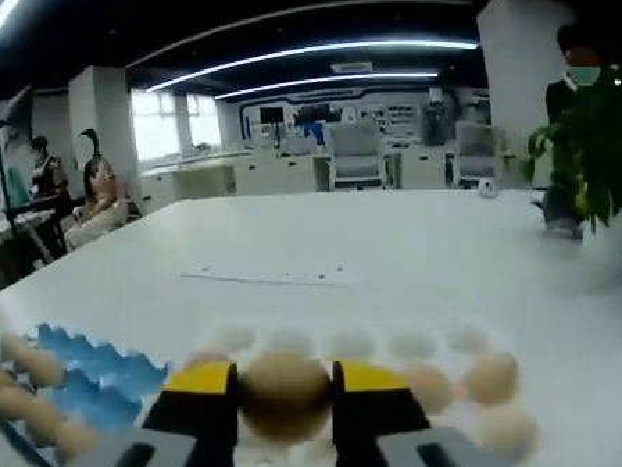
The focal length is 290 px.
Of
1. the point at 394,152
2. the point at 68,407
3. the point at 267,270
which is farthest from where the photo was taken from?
the point at 394,152

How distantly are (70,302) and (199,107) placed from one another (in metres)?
6.15

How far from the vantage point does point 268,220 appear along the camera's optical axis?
71.8 cm

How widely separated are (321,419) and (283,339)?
6.02 inches

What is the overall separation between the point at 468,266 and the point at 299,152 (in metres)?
2.49

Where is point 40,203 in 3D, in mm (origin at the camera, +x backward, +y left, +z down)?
(-1485, 2019, -215)

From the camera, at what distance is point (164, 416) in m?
0.06

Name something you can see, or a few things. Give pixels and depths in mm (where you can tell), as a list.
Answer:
- potted plant (615,161)
- white tray (393,342): 232 mm
- brown egg (283,394): 96 mm

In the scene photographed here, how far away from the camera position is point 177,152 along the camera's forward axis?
5359mm

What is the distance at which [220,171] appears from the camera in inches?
146.24

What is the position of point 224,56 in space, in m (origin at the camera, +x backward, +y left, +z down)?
(-4.250, 1.454, -3.096)

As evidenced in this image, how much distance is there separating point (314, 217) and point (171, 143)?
5.79 m

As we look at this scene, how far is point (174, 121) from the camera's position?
540.5 centimetres

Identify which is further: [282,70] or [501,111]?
[282,70]

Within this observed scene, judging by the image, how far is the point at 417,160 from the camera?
2.33 metres

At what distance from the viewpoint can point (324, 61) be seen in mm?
5076

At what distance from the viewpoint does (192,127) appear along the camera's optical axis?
5348 millimetres

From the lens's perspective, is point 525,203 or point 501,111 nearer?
point 525,203
